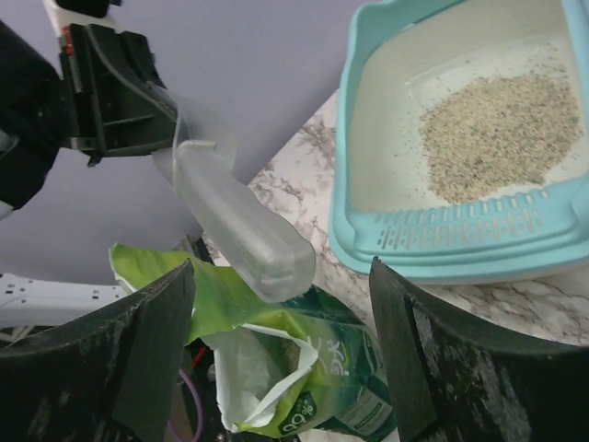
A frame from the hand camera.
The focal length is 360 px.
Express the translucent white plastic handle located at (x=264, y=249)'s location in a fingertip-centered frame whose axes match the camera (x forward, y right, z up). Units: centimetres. (-2.0, -0.5, 1.0)
